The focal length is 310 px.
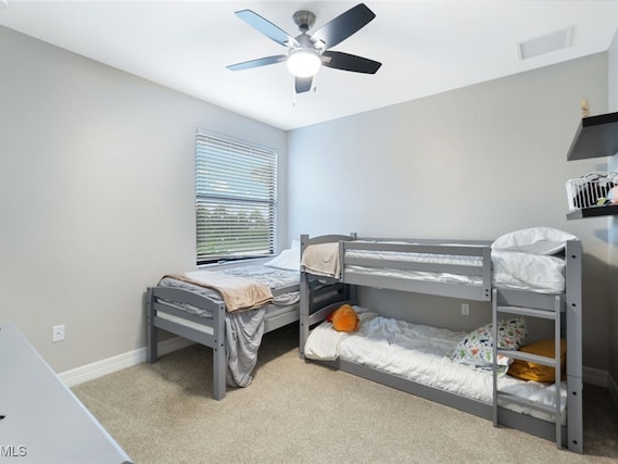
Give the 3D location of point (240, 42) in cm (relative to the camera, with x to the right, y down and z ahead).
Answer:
(-49, -135, 224)

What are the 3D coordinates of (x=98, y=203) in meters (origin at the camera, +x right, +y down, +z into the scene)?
(-1.72, -0.23, 2.50)

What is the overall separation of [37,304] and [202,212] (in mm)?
1575

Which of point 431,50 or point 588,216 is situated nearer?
point 588,216

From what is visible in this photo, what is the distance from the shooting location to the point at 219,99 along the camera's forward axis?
323 centimetres

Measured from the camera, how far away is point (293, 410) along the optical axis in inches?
82.7

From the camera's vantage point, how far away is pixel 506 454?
5.72 ft

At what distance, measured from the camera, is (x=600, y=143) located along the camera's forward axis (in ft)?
6.49

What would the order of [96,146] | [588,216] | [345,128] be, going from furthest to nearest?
1. [345,128]
2. [96,146]
3. [588,216]

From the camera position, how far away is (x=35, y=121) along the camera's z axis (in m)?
2.18

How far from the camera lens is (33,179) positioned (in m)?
2.17

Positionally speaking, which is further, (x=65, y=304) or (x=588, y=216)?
(x=65, y=304)

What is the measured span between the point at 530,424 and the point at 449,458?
616 millimetres

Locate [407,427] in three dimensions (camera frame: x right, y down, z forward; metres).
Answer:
(0.60, 1.20, 1.95)

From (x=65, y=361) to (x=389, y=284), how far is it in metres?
2.53

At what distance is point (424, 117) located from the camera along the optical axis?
10.6 ft

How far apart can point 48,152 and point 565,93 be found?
13.2 ft

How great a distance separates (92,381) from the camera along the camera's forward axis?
2.40m

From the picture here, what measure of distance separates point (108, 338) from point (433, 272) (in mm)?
2647

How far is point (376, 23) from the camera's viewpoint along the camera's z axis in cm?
204

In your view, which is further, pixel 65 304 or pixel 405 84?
pixel 405 84

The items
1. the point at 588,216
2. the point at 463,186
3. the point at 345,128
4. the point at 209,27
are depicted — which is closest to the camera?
the point at 588,216

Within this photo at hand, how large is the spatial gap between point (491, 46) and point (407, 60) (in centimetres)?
57
